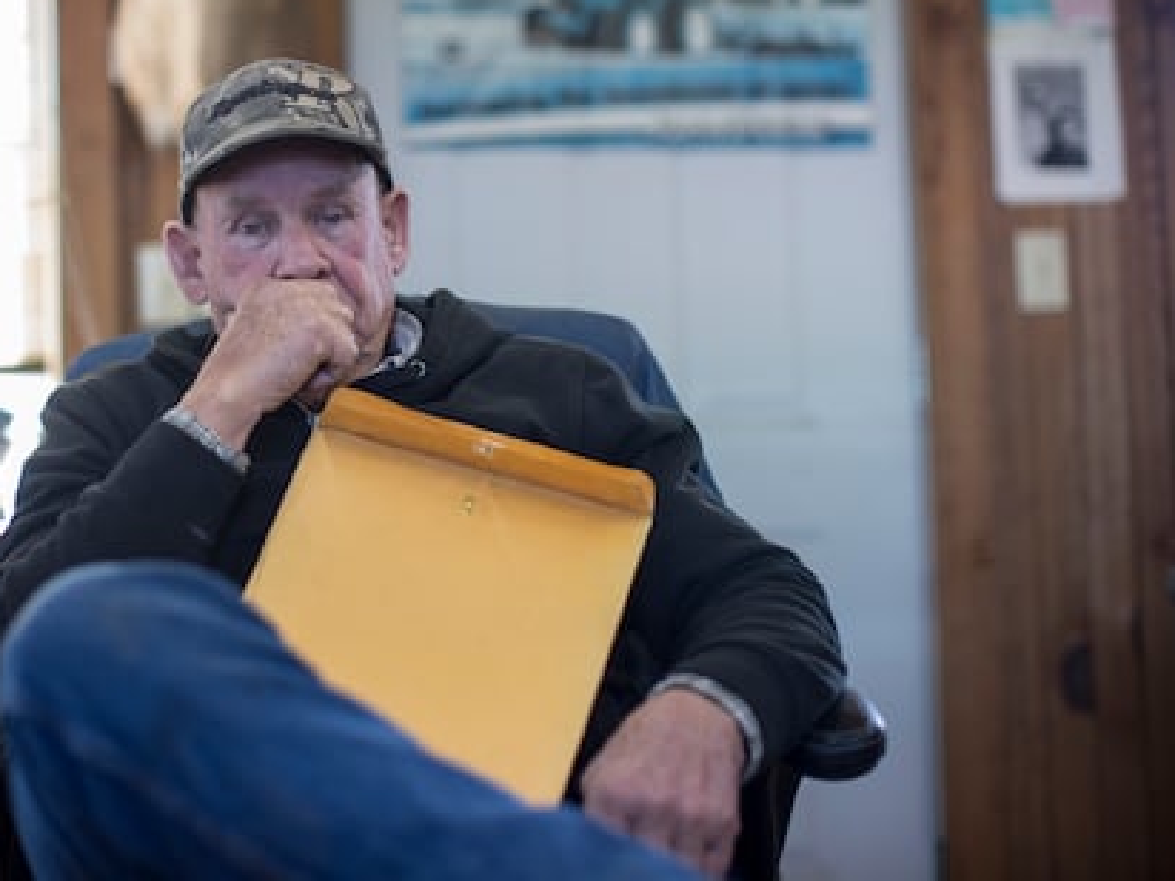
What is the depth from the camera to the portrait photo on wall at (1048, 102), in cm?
284.6
